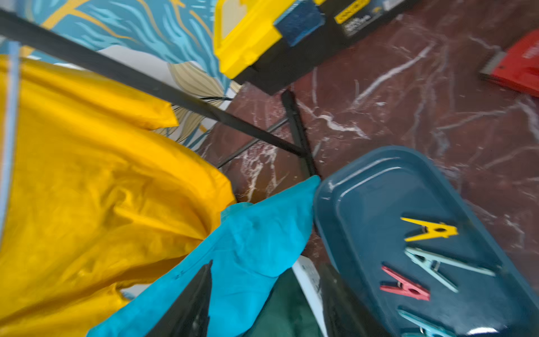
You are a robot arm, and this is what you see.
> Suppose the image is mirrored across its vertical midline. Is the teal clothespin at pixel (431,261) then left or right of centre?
Left.
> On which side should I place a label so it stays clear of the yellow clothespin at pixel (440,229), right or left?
Left.
